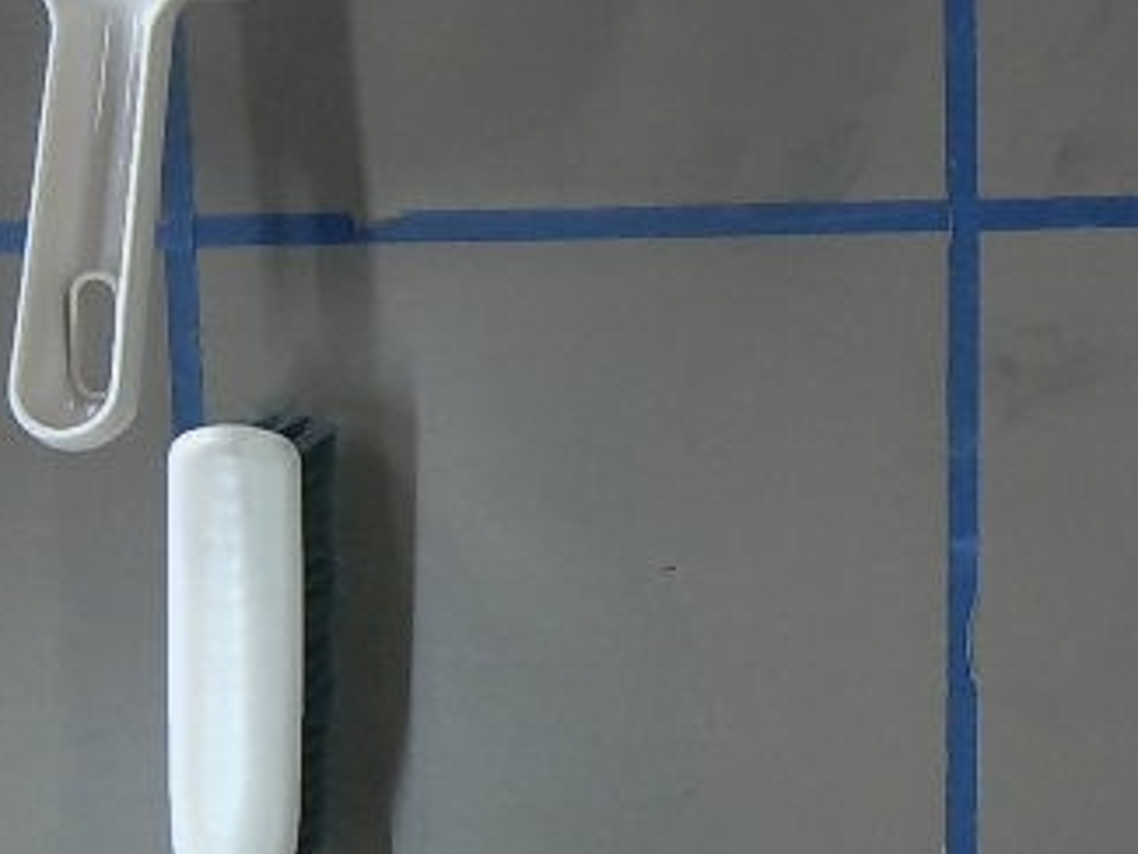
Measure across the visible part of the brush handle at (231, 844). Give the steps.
Actual size ≈ 3.4 cm
Opposite edges: (173, 844), (292, 846)
Size in the image = √((292 - 173)² + (846 - 844)²) = 119 px
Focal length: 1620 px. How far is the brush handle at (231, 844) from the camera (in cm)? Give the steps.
Distance from the camera = focal length × actual size / size in the image = 1620 × 3.4 / 119 = 46.3 cm
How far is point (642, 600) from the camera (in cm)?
51.3
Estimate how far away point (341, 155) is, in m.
0.500
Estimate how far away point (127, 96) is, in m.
0.438
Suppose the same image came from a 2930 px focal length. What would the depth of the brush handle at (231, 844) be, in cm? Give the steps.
Distance from the camera = focal length × actual size / size in the image = 2930 × 3.4 / 119 = 83.7 cm
